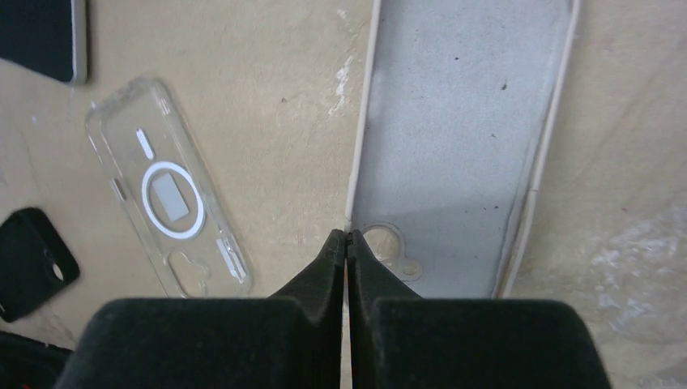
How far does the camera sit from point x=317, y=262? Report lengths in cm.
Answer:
11 centimetres
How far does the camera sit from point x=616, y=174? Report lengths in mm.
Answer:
145 millimetres
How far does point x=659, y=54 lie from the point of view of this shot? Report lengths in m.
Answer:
0.13 metres
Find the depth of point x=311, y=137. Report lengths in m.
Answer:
0.19 metres
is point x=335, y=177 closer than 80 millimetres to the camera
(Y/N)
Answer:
N
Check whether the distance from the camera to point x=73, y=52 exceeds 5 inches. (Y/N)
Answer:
Y
